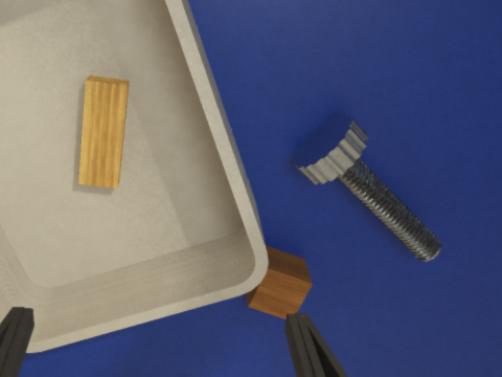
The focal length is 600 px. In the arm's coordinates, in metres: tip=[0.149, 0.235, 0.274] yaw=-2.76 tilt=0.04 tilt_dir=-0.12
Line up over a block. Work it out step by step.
Block: pixel (103, 131)
Spot straight below the gripper: (180, 66)
Gap right in the picture ≈ -0.050 m
Gap up in the picture ≈ -0.041 m
Picture right, in the arm's axes = (cos(yaw), sin(yaw)) = (cos(-2.76), sin(-2.76)) = (-0.928, -0.372)
Picture up, in the arm's axes = (-sin(yaw), cos(yaw)) = (0.372, -0.928)
Move = gap right × picture right + gap up × picture up = -0.050 × (-0.928, -0.372) + (-0.041) × (0.372, -0.928) = (0.031, 0.057) m
Goal = tip + move = (0.149, 0.235) + (0.031, 0.057) = (0.180, 0.292) m
Distance to move = √(0.031² + 0.057²) = 0.065 m
Lined up already (within 0.02 m)? 0.065 ≥ 0.02, so no
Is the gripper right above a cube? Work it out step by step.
Cube: pixel (281, 285)
Spot straight below the gripper: (180, 66)
Gap right in the picture ≈ 0.077 m
Gap up in the picture ≈ -0.145 m
Picture right, in the arm's axes = (cos(yaw), sin(yaw)) = (cos(-2.76), sin(-2.76)) = (-0.928, -0.372)
Picture up, in the arm's axes = (-sin(yaw), cos(yaw)) = (0.372, -0.928)
Move = gap right × picture right + gap up × picture up = 0.077 × (-0.928, -0.372) + (-0.145) × (0.372, -0.928) = (-0.125, 0.106) m
Goal = tip + move = (0.149, 0.235) + (-0.125, 0.106) = (0.024, 0.341) m
Distance to move = √((-0.125)² + 0.106²) = 0.164 m
Lined up (within 0.02 m)? 0.164 ≥ 0.02, so no
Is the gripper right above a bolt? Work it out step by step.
Bolt: pixel (339, 157)
Spot straight below the gripper: (180, 66)
Gap right in the picture ≈ 0.100 m
Gap up in the picture ≈ -0.042 m
Picture right, in the arm's axes = (cos(yaw), sin(yaw)) = (cos(-2.76), sin(-2.76)) = (-0.928, -0.372)
Picture up, in the arm's axes = (-sin(yaw), cos(yaw)) = (0.372, -0.928)
Move = gap right × picture right + gap up × picture up = 0.100 × (-0.928, -0.372) + (-0.042) × (0.372, -0.928) = (-0.108, 0.002) m
Goal = tip + move = (0.149, 0.235) + (-0.108, 0.002) = (0.041, 0.237) m
Distance to move = √((-0.108)² + 0.002²) = 0.108 m
Lined up (within 0.02 m)? 0.108 ≥ 0.02, so no
